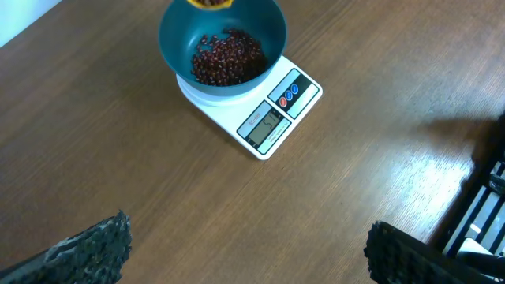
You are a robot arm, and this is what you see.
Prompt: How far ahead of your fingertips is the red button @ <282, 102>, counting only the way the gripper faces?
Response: Roughly 31.4 cm.

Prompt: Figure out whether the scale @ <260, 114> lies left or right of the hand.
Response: That's right.

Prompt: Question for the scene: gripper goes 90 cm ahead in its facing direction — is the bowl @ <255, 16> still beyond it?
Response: No

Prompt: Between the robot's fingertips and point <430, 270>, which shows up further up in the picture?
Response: In the picture, the robot's fingertips appear further up.

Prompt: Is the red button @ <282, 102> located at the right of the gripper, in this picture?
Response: Yes

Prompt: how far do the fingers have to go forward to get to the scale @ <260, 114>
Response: 29.9 cm ahead.

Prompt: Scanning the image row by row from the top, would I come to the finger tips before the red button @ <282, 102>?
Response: No.

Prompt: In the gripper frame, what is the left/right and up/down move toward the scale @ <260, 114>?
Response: It's 1.2 cm right and 6.2 cm down in the gripper's frame.

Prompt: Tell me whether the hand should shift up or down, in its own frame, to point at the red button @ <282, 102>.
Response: Move the gripper down.

